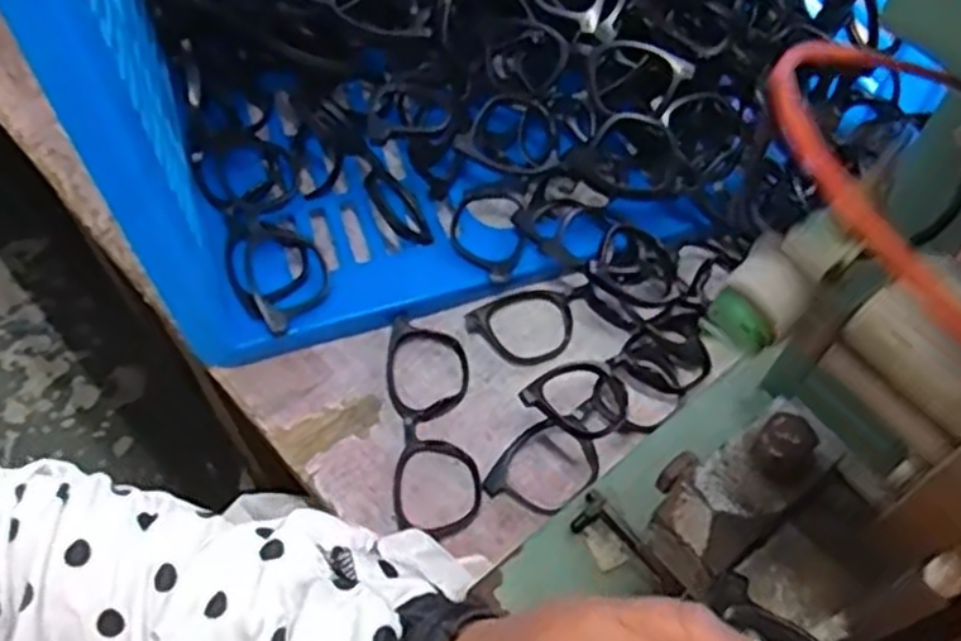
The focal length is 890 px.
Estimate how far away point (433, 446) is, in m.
0.506
